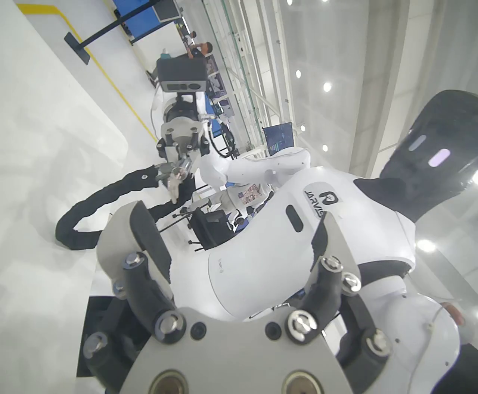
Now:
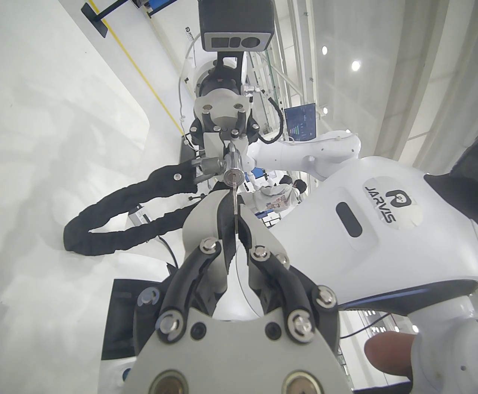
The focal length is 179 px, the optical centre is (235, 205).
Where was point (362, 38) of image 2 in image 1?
[330, 63]
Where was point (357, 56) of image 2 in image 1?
[327, 78]
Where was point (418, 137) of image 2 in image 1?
[388, 148]
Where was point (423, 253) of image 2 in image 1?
[348, 239]
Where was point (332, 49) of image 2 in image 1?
[305, 73]
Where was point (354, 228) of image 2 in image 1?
[298, 224]
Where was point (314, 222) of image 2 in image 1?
[270, 222]
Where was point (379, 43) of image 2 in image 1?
[346, 66]
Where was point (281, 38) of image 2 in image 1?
[258, 63]
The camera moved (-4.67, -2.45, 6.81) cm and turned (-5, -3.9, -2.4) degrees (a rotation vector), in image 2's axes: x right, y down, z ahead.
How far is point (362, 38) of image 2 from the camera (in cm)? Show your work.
Match in image 1: (330, 63)
Lens distortion: too large to triangulate
Depth by eye ≈ 342.3 cm
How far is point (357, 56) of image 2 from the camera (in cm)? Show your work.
Match in image 1: (327, 78)
Lens distortion: too large to triangulate
Depth by eye ≈ 370.8 cm
